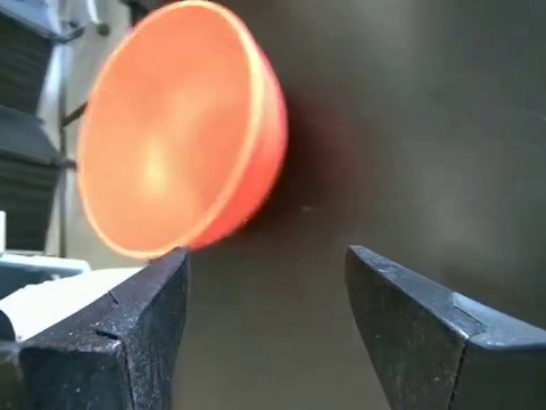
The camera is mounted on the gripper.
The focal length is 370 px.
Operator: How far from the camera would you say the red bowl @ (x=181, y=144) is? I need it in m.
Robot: 0.273 metres from the camera.
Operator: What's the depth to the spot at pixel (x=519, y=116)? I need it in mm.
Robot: 177 millimetres or so.
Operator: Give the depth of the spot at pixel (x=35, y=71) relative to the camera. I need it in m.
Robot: Estimated at 1.969 metres.
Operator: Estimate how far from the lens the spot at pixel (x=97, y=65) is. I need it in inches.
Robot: Estimated at 74.3 inches.
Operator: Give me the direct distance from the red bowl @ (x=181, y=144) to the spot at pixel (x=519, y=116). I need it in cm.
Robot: It's about 20.5 centimetres.
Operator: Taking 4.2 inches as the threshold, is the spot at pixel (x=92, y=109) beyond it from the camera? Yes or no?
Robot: Yes.
